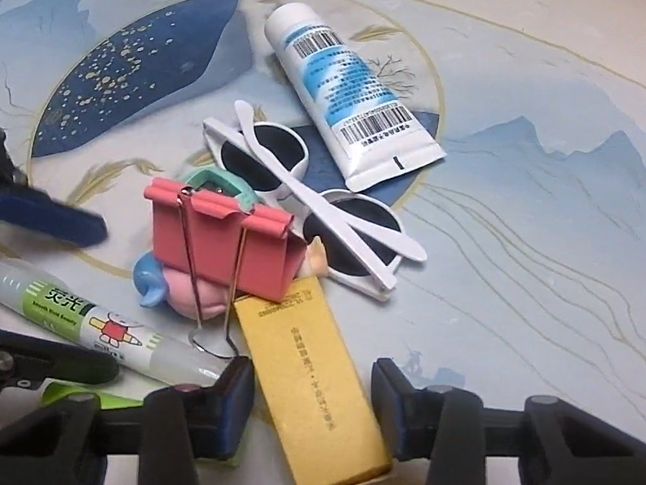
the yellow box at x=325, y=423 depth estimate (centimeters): 14.4
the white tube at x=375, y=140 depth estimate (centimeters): 22.7
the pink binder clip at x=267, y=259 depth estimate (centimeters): 15.6
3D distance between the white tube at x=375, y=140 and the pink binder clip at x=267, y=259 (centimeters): 10.2
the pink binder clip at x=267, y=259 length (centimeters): 5.4
